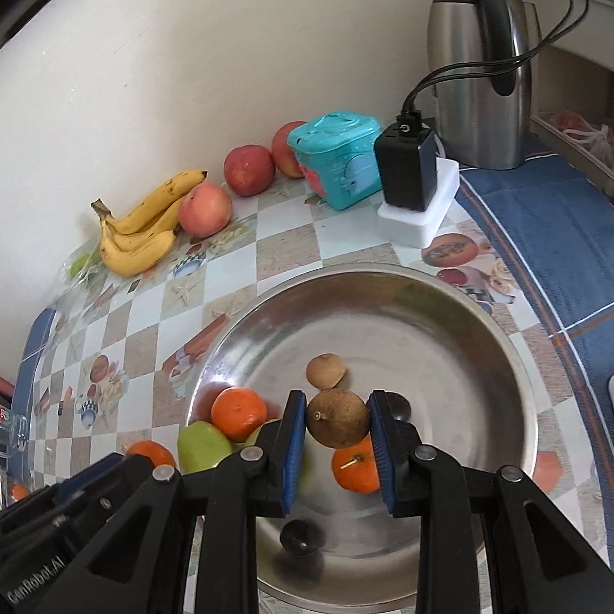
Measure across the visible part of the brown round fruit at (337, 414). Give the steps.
Physical span ≈ 2.4 cm
Edges: (337, 388), (337, 448)
Span in the image = 448 - 388 = 60 px
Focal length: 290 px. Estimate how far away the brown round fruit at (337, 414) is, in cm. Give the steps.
Distance = focal length × physical span / span in the image = 290 × 2.4 / 60 = 11.6 cm
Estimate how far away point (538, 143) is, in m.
0.285
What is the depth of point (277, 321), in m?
0.225
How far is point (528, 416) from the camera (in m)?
0.128
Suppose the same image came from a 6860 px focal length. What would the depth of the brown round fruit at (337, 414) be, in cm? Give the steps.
Distance = focal length × physical span / span in the image = 6860 × 2.4 / 60 = 274.4 cm
